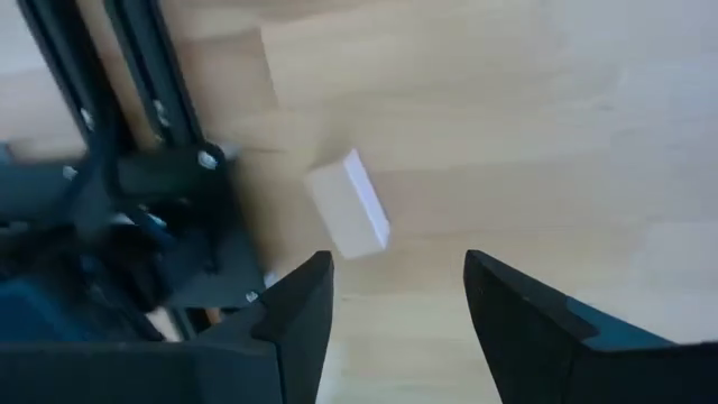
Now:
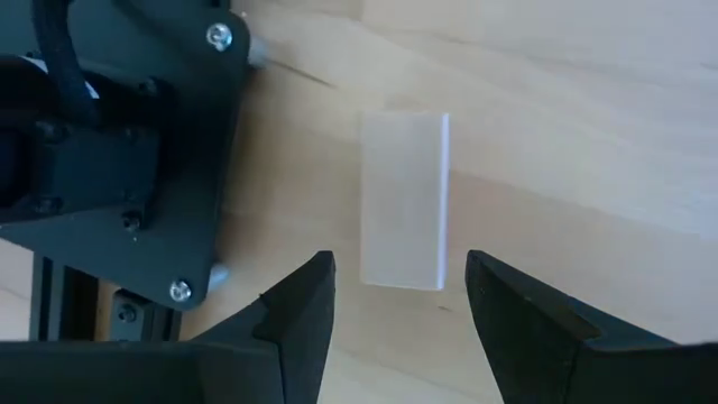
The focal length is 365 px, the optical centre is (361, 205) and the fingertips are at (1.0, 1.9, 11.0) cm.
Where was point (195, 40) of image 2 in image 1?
[195, 168]
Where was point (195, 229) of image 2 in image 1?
[244, 263]
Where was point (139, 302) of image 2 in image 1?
[234, 310]
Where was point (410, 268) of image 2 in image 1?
[363, 244]
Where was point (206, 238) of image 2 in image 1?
[253, 263]
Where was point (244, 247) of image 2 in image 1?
[276, 258]
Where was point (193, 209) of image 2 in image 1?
[238, 254]
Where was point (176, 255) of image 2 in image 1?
[241, 278]
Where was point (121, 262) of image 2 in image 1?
[214, 294]
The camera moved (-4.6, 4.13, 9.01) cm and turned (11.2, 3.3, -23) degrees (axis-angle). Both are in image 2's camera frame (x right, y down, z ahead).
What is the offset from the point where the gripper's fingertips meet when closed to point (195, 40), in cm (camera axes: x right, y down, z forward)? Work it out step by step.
In image 1: (195, 168)
Lens distortion: small
Corrected for the turn = (195, 168) rotated by (-11.2, -3.3, 23) degrees = (187, 171)
Disparity in y = 171 - 40 = 131 px
Pixels from centre = 171 - 205 = -34 px
Depth = (focal length · move down - pixels from centre · move ahead) / disparity = (365 · 4.13 - (-34) · 9.01) / 131 = (1507.45 - (-306.34)) / 131 = 1813.79 / 131 = 13.8 cm
Right of the camera = (x - centre x) · depth / focal length = (195 - 361) · 13.8 / 365 = -6.3 cm
Down from the camera = (y - centre y) · depth / focal length = (40 - 205) · 13.8 / 365 = -6.2 cm
From the fingertips = (right, down, depth) - fingertips = (-6.3, -6.2, 13.8) - (1.0, 1.9, 11.0) = (-7.3, -8.1, 2.8) cm
Between the fingers? no
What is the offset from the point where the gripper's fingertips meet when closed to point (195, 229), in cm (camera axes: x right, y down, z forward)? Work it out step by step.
In image 1: (244, 263)
Lens distortion: small
Corrected for the turn = (244, 263) rotated by (-11.2, -3.3, 23) degrees = (187, 280)
Disparity in y = 280 - 229 = 51 px
Pixels from centre = 280 - 205 = 75 px
Depth = (focal length · move down - pixels from centre · move ahead) / disparity = (365 · 4.13 - 75 · 9.01) / 51 = (1507.45 - 675.75) / 51 = 831.7 / 51 = 16.3 cm
Right of the camera = (x - centre x) · depth / focal length = (195 - 361) · 16.3 / 365 = -7.4 cm
Down from the camera = (y - centre y) · depth / focal length = (229 - 205) · 16.3 / 365 = 1.1 cm
From the fingertips = (right, down, depth) - fingertips = (-7.4, 1.1, 16.3) - (1.0, 1.9, 11.0) = (-8.4, -0.8, 5.3) cm
Between the fingers? no
